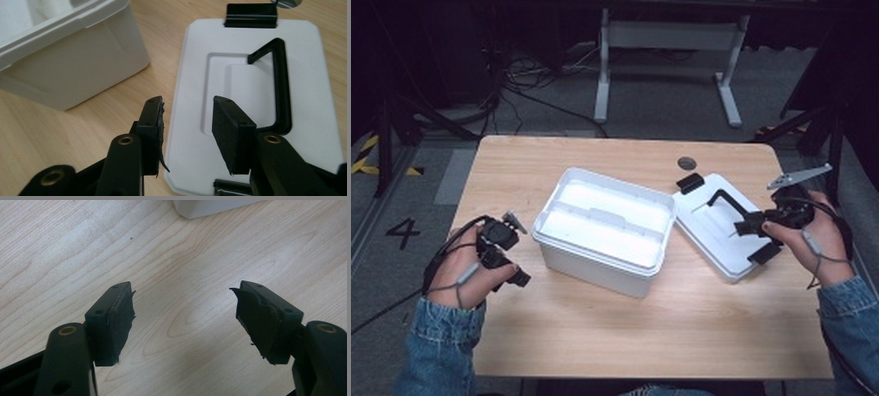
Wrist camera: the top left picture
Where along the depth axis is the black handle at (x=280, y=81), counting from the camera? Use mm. 165 millimeters
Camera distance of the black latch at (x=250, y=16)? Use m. 0.233 meters
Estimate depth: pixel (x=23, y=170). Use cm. 23.9 centimeters
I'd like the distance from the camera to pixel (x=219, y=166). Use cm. 18.5 centimeters
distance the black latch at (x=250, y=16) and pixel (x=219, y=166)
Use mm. 194 millimeters
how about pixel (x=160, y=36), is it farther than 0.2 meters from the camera yep
